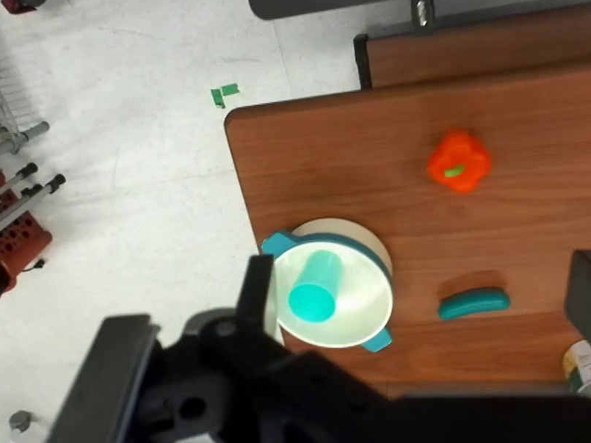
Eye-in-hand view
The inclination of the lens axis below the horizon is 57 deg.
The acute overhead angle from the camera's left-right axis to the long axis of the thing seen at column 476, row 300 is 28 deg.
